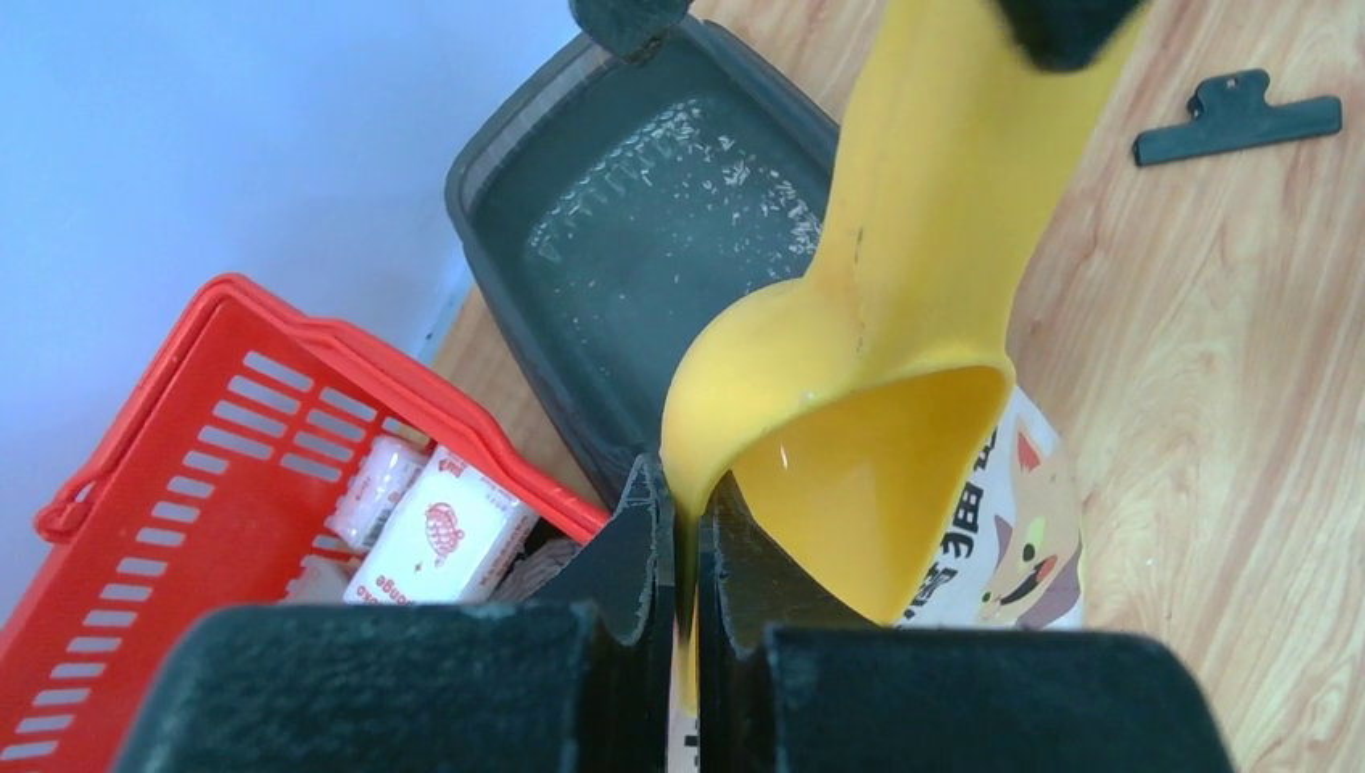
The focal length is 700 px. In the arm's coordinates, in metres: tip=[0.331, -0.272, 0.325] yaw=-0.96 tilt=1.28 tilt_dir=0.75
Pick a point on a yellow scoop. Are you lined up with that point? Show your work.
Yellow scoop: pixel (903, 292)
Spot straight below the gripper: (902, 590)
Gap right in the image ≈ 0.051 m
Gap up in the image ≈ 0.018 m
Image right, in the arm's axes = (cos(yaw), sin(yaw)) = (cos(-0.96), sin(-0.96)) = (0.574, -0.819)
Image up, in the arm's axes = (-sin(yaw), cos(yaw)) = (0.819, 0.574)
Move = gap right × image right + gap up × image up = 0.051 × (0.574, -0.819) + 0.018 × (0.819, 0.574) = (0.044, -0.031) m
Goal = tip + move = (0.331, -0.272) + (0.044, -0.031) = (0.375, -0.303) m
Distance to move = √(0.044² + (-0.031)²) = 0.054 m
Lined up (within 0.02 m)? 0.054 ≥ 0.02, so no
